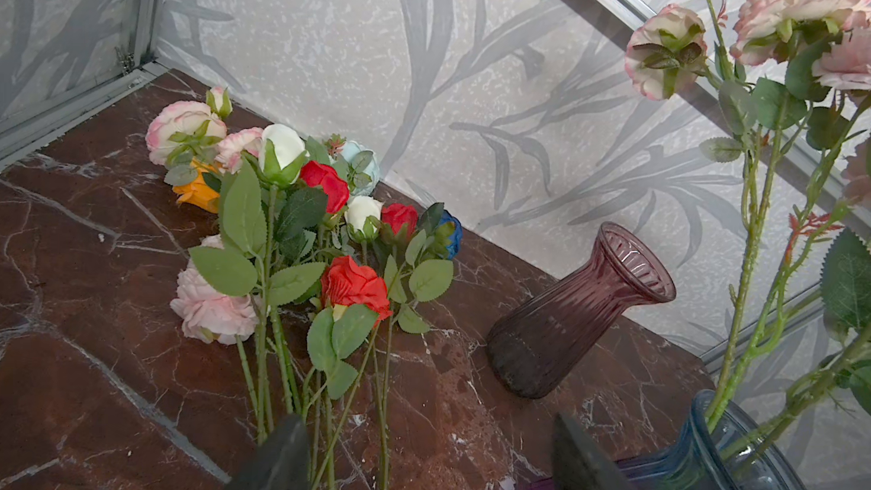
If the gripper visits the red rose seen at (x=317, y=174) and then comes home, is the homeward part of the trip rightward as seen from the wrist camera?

Yes.

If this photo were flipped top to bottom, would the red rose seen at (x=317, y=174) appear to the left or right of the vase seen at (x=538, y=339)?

Left.

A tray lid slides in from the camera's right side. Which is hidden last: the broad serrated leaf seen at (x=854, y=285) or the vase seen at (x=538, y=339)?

The vase.

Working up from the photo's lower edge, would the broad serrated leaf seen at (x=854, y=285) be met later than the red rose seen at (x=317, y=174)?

No.

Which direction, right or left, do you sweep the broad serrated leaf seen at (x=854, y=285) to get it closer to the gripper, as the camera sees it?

Left.

